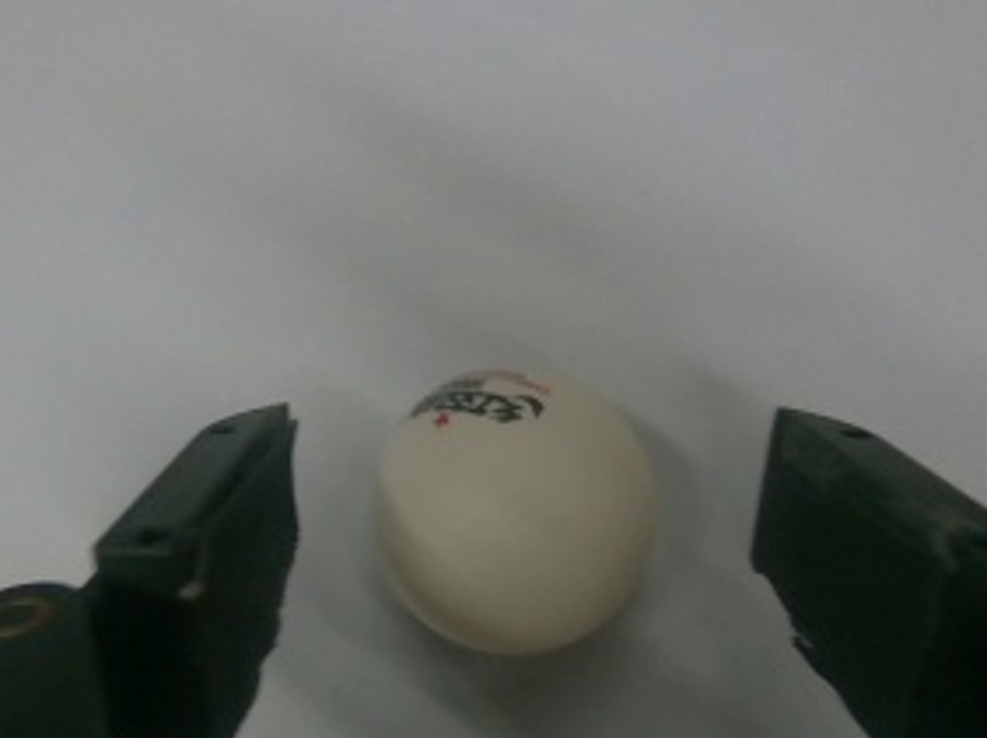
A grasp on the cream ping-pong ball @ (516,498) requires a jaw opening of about 37 millimeters.
